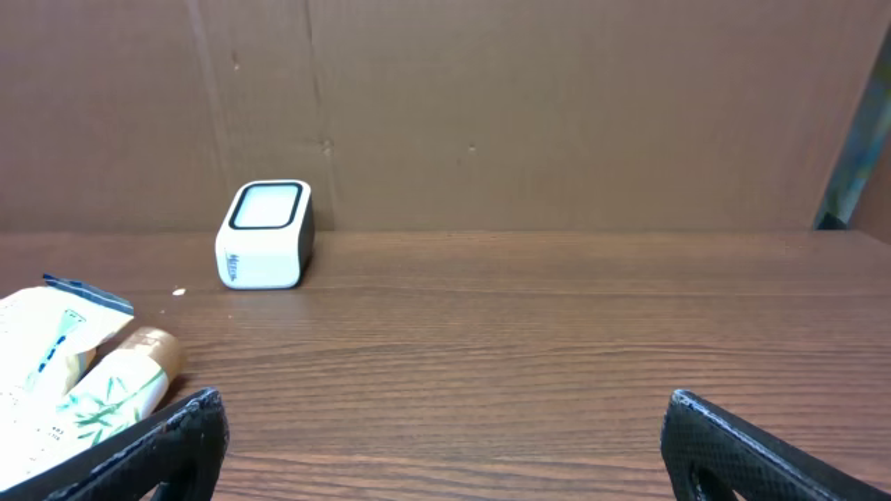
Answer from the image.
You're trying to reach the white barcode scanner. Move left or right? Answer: Relative to the gripper, the white barcode scanner is on the left.
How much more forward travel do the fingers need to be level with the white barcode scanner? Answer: In the pointing direction, the distance still to close between the jaws and the white barcode scanner is 38.3 centimeters.
